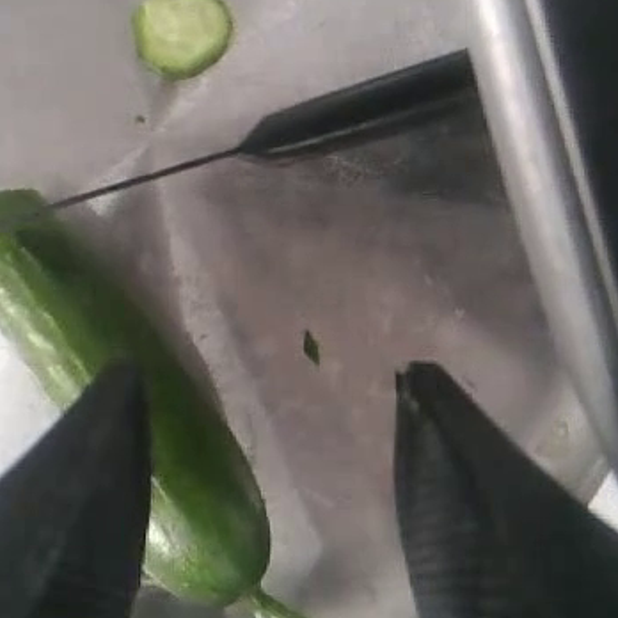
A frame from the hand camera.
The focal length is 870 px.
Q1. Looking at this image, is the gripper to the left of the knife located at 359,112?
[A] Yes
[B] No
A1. A

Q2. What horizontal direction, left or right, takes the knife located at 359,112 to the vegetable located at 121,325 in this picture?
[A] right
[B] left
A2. B

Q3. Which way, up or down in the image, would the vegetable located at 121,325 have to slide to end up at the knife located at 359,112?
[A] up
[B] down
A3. A

